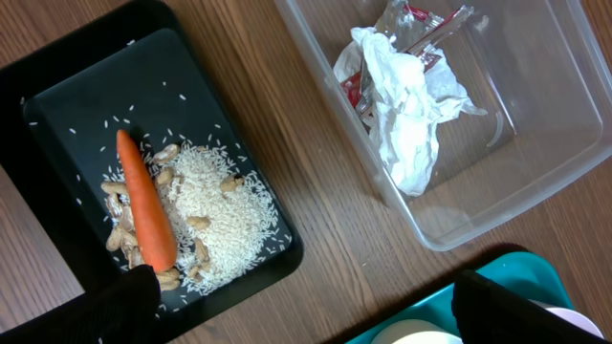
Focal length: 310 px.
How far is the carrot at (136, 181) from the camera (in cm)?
28.9
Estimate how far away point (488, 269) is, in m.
0.328
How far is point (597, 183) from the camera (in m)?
0.339
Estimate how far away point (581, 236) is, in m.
0.341
